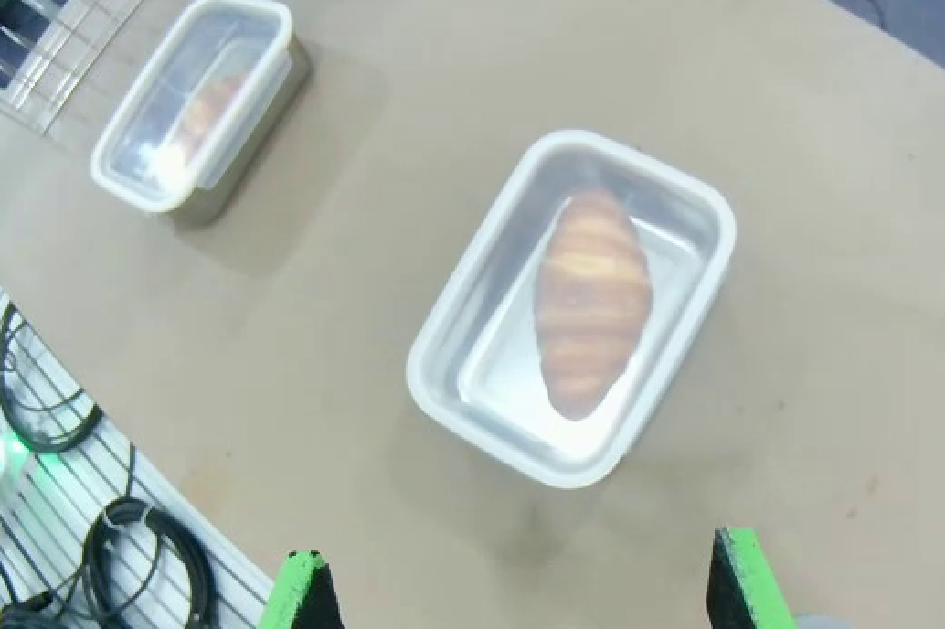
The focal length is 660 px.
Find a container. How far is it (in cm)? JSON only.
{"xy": [476, 359], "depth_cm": 42.9}
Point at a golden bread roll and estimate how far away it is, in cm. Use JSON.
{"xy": [593, 291], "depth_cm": 42.1}
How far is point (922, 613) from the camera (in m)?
0.360
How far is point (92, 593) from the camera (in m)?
0.620
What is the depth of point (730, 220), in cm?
35.3
